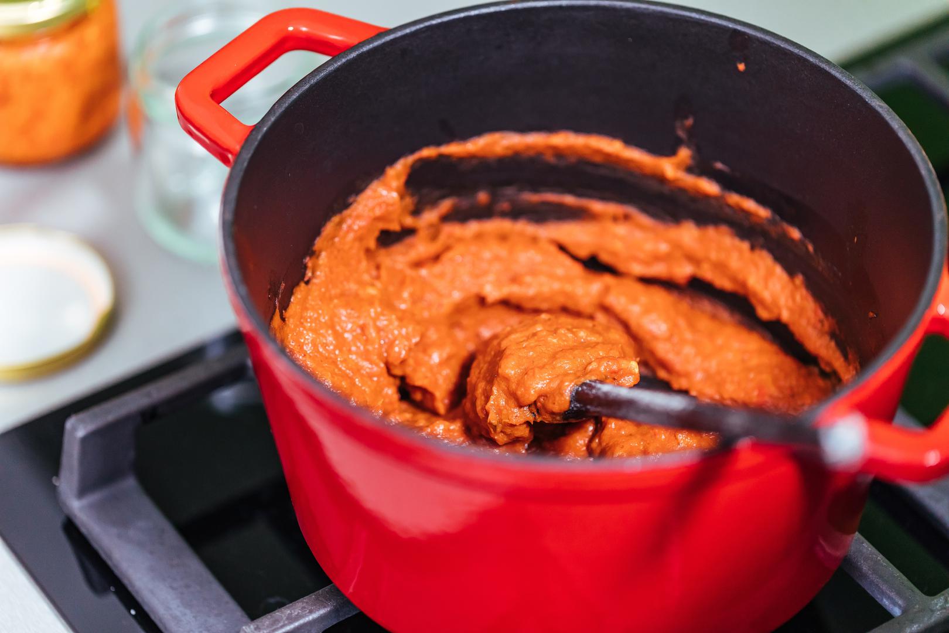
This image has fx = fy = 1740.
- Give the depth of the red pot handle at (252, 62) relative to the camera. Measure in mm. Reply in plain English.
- Close to 723 millimeters.
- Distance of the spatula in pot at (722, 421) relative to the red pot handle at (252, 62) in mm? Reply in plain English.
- About 265 millimeters apart.
